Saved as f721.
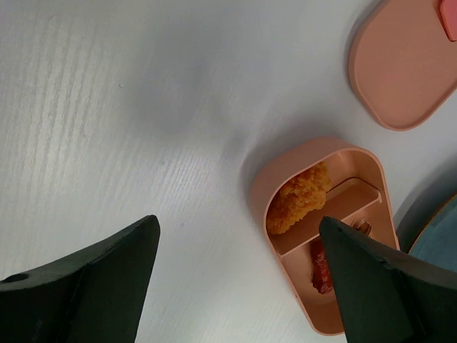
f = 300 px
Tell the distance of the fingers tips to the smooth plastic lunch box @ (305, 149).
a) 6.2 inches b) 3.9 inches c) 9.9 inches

b

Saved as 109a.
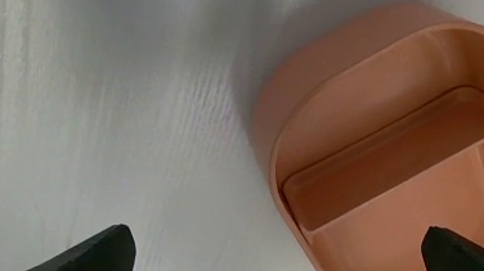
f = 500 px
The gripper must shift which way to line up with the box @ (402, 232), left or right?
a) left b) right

b

